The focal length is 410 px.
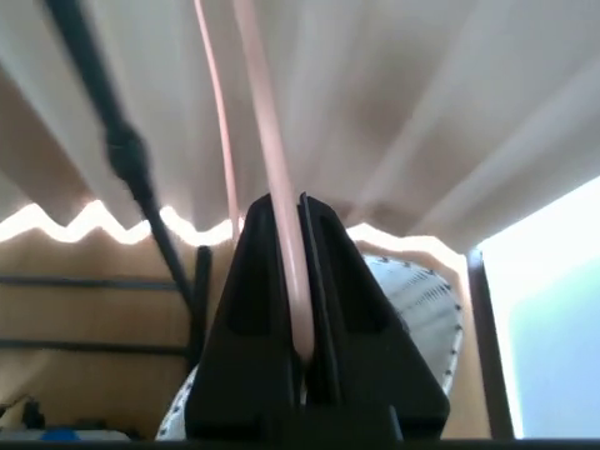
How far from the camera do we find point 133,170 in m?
0.294

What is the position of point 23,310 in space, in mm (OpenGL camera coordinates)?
(-682, -212, -941)

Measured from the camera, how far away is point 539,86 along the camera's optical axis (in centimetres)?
61.6

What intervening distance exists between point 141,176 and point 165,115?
333mm

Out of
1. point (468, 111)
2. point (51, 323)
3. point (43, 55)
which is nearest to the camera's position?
point (43, 55)

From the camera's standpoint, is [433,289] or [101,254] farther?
[101,254]

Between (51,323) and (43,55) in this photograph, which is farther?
(51,323)

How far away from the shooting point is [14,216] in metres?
0.979

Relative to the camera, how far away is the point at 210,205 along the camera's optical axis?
0.928m

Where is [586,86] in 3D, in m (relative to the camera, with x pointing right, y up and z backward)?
(0.409, 0.198, -0.625)

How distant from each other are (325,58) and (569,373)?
30.69 inches

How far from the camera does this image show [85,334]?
0.952 meters

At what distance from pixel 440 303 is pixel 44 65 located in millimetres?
703

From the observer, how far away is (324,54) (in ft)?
1.708

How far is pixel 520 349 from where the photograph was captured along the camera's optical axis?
3.186ft

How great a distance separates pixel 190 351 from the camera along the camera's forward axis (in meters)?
0.971

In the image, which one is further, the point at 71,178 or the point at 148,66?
the point at 71,178

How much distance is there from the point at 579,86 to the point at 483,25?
223 mm

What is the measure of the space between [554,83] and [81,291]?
3.432 ft

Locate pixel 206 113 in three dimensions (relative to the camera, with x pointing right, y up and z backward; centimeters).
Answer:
(-14.0, 16.8, -60.5)

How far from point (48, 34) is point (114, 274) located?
26.89 inches

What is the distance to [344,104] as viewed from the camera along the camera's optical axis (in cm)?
62.5

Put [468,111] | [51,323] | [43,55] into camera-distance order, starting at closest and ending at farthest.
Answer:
[43,55] → [468,111] → [51,323]
